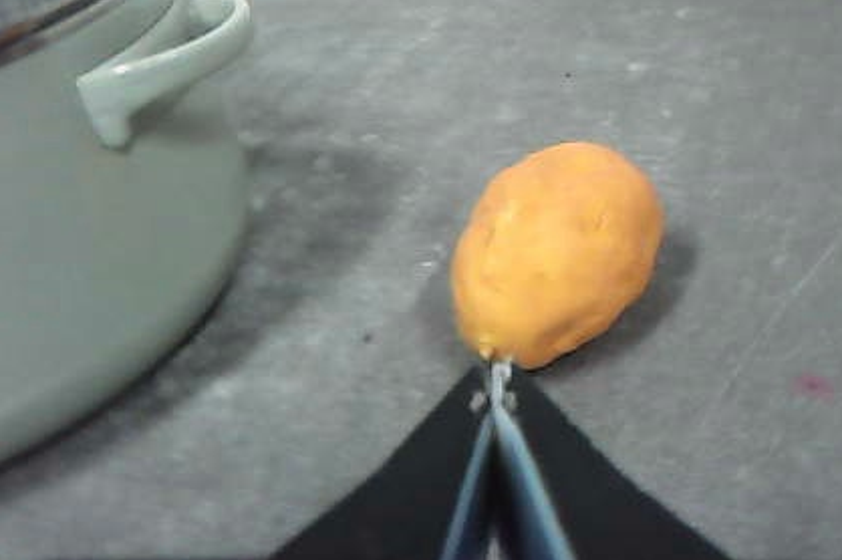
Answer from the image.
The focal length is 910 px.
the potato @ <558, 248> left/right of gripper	Right.
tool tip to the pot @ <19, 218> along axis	13.2 centimeters.
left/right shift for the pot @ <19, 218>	Left 13.8 centimeters.
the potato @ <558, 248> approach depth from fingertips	14.8 centimeters.
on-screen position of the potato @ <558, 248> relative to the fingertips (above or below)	Above.
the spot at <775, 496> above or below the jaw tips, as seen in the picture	Below.
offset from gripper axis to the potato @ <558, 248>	Right 2.1 centimeters, then down 4.2 centimeters.
